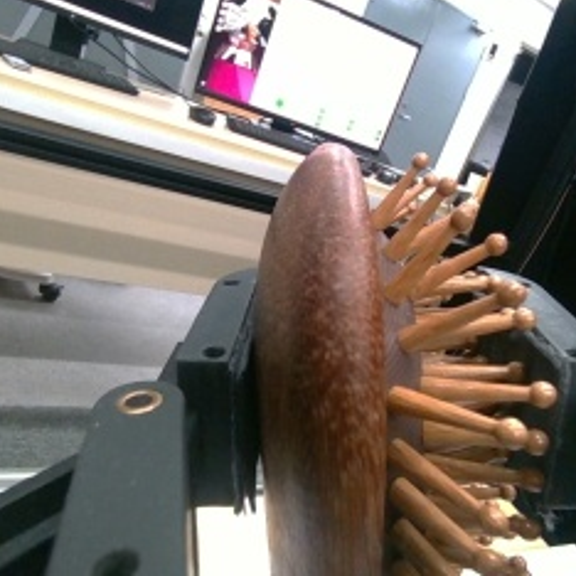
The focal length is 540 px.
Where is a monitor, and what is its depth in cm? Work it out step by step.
Position in the image: (304, 65)
Opposite edges: (213, 28), (397, 103)
Size in pixels = √((397 − 213)² + (103 − 28)²) = 199 px
Actual size ≈ 59.9 cm
Depth = focal length × actual size / size in pixels = 540 × 59.9 / 199 = 162.5 cm
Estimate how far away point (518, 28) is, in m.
4.809
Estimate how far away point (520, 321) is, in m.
0.091
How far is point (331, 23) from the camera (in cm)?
153.1
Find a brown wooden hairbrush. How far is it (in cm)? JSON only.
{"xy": [372, 510], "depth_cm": 7.1}
